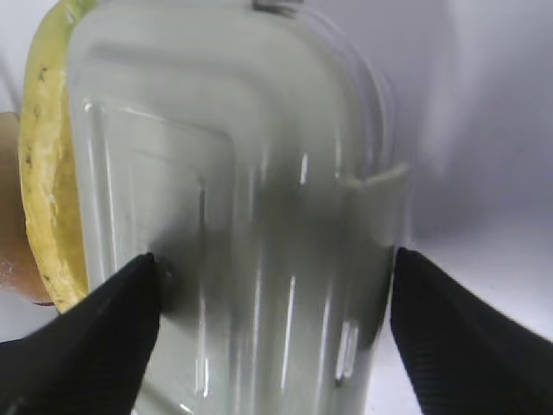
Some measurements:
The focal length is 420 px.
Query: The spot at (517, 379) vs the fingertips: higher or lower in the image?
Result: In the image, the spot at (517, 379) appears lower than the fingertips.
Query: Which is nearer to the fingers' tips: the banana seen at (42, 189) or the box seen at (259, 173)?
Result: The box is the closer one.
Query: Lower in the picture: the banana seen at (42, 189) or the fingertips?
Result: In the picture, the fingertips appear lower than the banana seen at (42, 189).
